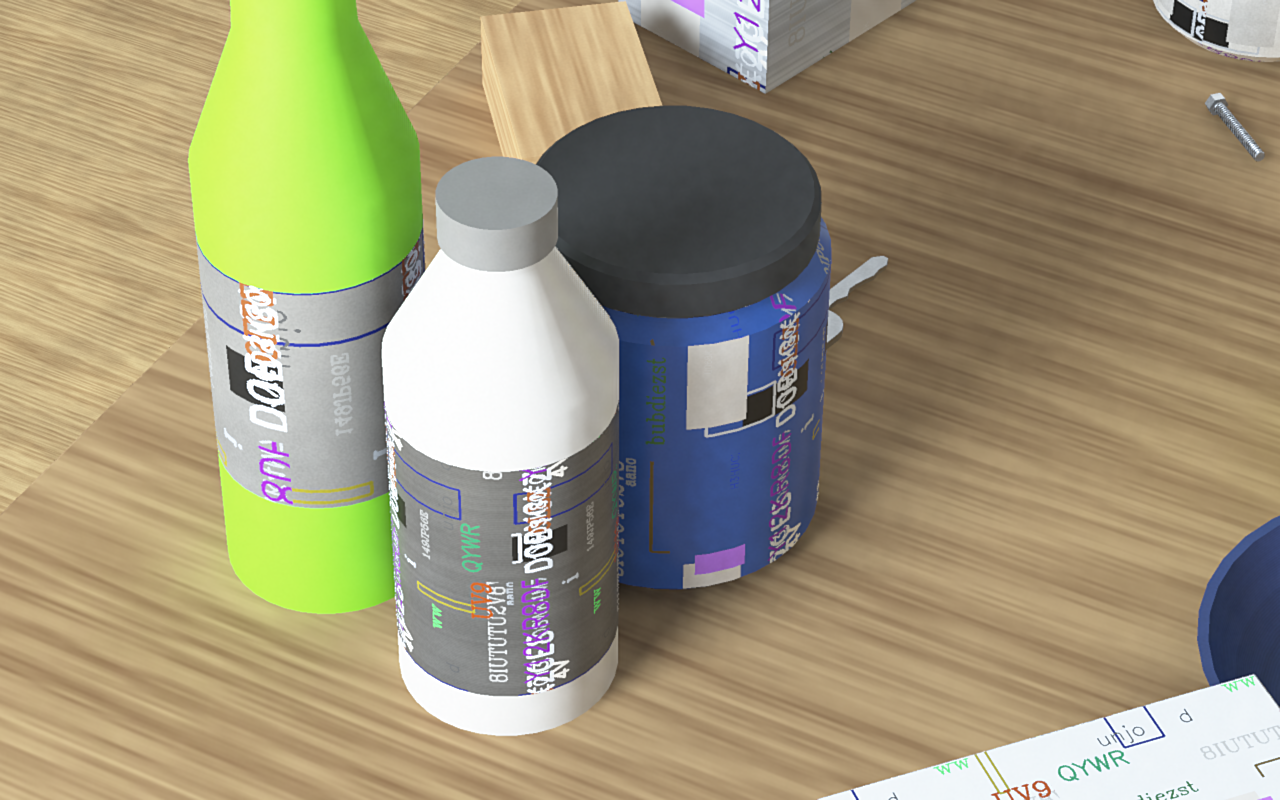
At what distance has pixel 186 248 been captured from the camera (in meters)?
2.221

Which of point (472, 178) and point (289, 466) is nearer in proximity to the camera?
point (472, 178)

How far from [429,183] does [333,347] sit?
22.3 centimetres

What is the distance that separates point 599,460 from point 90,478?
196mm

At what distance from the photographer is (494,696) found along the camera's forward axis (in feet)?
2.879

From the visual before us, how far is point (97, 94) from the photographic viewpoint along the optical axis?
7.732 feet

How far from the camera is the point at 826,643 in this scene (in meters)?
0.915

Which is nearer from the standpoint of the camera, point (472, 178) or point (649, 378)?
point (472, 178)

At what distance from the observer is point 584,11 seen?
3.622 feet

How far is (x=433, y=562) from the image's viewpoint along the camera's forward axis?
33.60 inches

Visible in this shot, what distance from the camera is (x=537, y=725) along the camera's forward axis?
88.7cm

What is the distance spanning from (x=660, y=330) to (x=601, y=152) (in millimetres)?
60

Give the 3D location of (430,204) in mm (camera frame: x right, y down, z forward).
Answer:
(-68, -63, 1068)

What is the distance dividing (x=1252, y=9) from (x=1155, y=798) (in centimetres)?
41.4

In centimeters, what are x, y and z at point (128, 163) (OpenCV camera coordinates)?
(-35.7, -16.5, 229.4)

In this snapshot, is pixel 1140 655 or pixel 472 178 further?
pixel 1140 655

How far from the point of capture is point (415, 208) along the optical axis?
0.858 metres
